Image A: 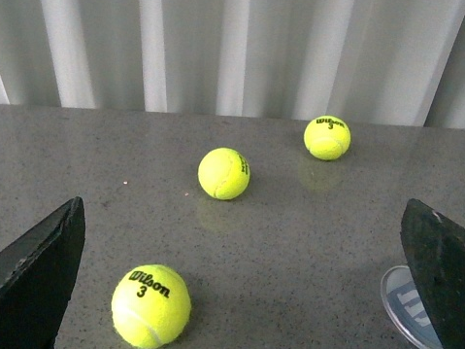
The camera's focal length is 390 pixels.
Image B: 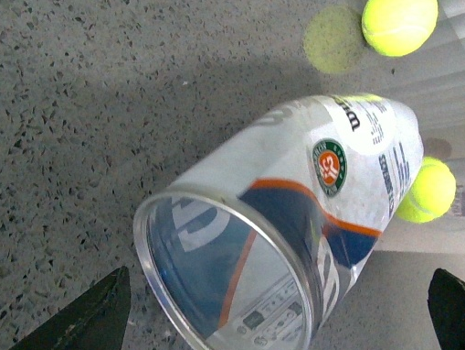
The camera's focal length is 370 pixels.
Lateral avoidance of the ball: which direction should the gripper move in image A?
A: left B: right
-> B
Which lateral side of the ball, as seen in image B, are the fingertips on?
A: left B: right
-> A
